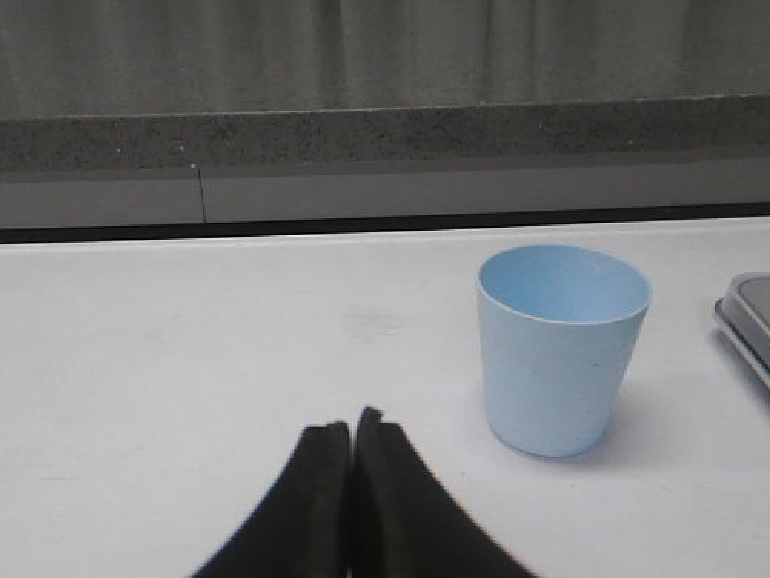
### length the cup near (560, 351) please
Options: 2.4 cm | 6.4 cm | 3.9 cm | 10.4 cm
10.4 cm

